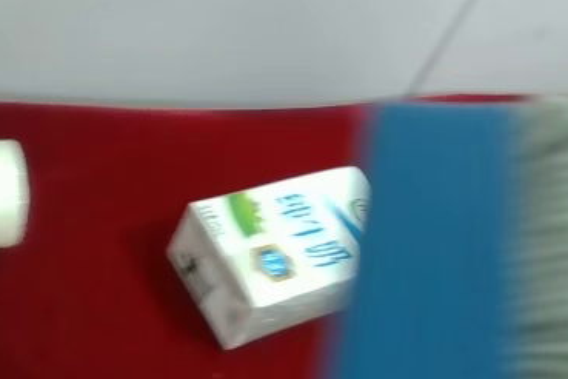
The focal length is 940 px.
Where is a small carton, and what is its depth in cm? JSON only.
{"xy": [263, 256], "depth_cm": 44.8}
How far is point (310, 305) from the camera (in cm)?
46.3
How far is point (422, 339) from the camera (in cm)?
8.5
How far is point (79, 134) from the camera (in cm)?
51.1
